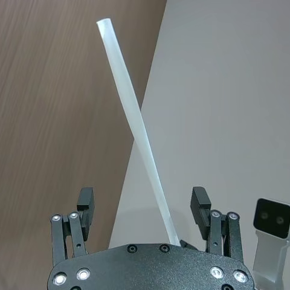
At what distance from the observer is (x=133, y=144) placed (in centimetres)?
83.0

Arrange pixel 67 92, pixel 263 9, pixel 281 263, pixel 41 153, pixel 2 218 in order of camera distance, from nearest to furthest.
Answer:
1. pixel 281 263
2. pixel 2 218
3. pixel 41 153
4. pixel 67 92
5. pixel 263 9

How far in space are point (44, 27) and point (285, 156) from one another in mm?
677

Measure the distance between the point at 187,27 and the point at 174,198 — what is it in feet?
1.908

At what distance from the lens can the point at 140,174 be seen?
0.810 m

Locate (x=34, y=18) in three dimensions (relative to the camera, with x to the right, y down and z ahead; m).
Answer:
(-0.162, -0.186, 0.339)

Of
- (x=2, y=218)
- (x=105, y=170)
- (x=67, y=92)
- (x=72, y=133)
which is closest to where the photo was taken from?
(x=2, y=218)

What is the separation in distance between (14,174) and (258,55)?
747 mm

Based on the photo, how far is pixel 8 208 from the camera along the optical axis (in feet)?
1.186

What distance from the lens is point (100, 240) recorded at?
73.0 cm

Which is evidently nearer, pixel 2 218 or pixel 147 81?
pixel 2 218

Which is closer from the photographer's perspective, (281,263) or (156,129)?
(281,263)

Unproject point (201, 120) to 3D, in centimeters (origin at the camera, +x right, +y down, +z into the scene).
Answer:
(18.1, -7.9, 77.4)

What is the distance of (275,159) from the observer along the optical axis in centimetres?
69.5

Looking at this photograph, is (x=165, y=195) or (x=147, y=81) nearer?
(x=165, y=195)

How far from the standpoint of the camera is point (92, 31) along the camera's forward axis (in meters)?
0.487

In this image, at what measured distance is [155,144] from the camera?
80.9 centimetres

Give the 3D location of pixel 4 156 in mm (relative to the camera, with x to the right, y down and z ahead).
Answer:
(-205, 16, 336)

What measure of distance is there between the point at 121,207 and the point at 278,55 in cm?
68.6

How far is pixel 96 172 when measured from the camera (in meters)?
0.619

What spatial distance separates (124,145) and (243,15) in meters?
0.570

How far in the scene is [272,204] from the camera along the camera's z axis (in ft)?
0.972

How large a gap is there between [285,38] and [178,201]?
0.591 metres
